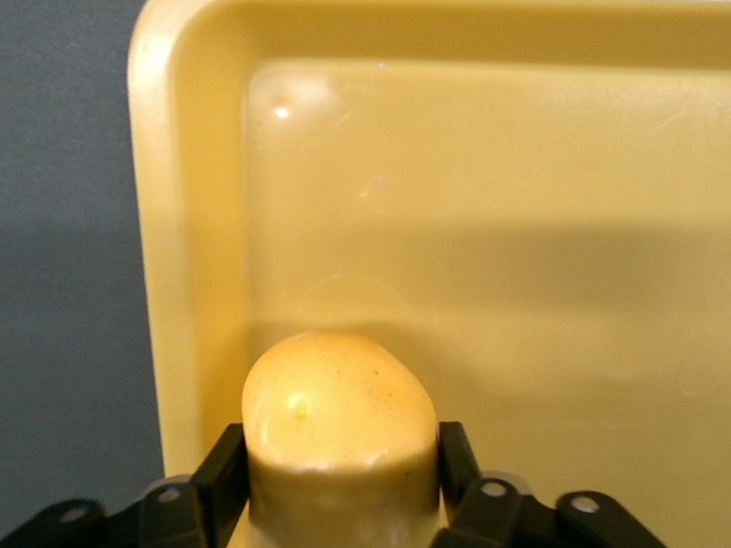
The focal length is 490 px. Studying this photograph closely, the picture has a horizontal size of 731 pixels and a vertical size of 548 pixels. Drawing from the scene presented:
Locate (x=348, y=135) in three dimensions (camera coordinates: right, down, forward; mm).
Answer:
(-6, -47, 167)

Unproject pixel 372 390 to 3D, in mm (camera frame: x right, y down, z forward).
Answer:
(2, 33, 138)

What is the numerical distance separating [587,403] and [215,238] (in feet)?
0.497

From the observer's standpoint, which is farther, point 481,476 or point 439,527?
point 439,527

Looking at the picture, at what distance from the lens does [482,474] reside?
12.3cm

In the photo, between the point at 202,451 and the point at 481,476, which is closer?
the point at 481,476

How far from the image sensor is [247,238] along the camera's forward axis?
0.577ft

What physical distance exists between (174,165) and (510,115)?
109 mm

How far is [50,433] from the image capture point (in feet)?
0.670

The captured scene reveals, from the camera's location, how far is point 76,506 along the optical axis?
106mm

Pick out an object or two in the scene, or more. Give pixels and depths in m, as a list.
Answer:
- potato (336, 416): 0.133 m

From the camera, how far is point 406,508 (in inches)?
5.26

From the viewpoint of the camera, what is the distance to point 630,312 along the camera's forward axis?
0.577ft

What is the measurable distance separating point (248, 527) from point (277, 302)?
0.248 feet

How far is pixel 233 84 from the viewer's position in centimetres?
16.1

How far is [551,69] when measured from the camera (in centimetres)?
15.9

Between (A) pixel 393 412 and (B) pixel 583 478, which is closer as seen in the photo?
(A) pixel 393 412

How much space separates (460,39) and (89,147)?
13.4cm
